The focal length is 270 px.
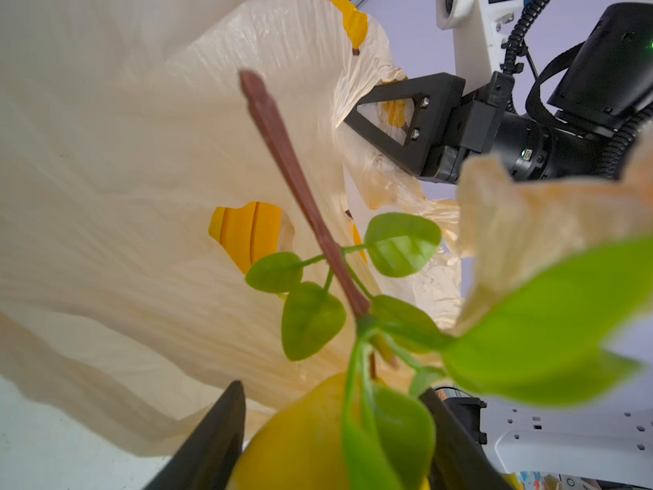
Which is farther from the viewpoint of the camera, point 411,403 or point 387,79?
point 387,79

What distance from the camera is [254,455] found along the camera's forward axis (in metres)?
0.069

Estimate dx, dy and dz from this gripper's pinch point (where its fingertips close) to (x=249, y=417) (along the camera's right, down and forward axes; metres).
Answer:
(-0.055, 0.065, 0.104)

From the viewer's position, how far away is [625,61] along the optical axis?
16.5 cm

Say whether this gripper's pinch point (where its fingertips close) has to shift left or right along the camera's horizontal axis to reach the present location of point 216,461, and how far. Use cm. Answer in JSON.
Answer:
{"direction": "left", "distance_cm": 2.9}

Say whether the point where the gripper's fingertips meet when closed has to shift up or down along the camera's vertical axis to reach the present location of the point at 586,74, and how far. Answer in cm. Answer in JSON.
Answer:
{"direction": "up", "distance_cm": 15.6}

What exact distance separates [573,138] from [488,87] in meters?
0.084

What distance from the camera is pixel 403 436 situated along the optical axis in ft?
0.216

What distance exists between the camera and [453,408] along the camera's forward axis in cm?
40.4

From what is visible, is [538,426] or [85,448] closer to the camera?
[85,448]

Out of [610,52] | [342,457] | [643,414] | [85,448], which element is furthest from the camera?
[643,414]

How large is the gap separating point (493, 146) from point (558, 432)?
340mm

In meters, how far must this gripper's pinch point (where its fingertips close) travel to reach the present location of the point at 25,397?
0.207

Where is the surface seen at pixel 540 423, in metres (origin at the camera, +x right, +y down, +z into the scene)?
(0.263, 0.205, 0.337)

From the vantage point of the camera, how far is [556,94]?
0.650 ft

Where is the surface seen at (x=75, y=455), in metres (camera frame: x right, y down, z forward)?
(-0.168, 0.132, 0.189)

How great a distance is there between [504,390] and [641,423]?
0.405 metres

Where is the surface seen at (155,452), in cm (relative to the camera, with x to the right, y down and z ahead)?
(-12.8, 14.5, 21.0)

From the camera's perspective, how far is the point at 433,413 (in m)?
0.076

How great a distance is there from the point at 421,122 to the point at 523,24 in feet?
0.322

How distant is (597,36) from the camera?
6.84 inches

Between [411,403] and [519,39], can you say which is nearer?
[411,403]

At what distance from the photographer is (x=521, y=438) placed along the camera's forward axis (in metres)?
0.336

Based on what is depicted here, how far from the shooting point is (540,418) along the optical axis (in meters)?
0.340

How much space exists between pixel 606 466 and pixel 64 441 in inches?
19.69

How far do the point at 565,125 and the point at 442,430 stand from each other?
0.231 metres

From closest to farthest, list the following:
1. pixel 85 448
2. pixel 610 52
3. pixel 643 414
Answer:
pixel 610 52 → pixel 85 448 → pixel 643 414
